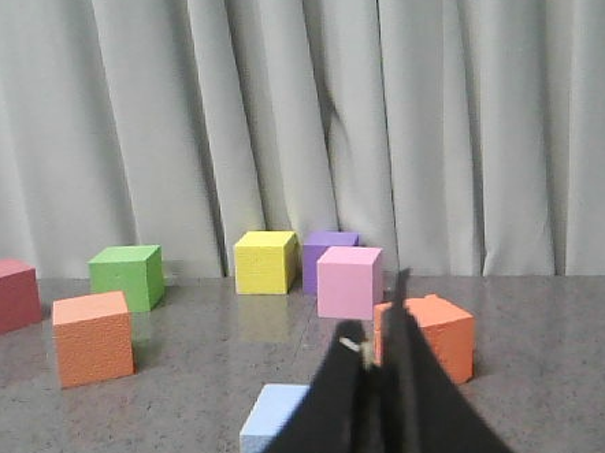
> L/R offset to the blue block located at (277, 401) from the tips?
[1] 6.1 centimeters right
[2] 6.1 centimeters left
2
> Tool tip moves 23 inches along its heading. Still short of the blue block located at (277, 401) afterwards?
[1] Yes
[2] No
2
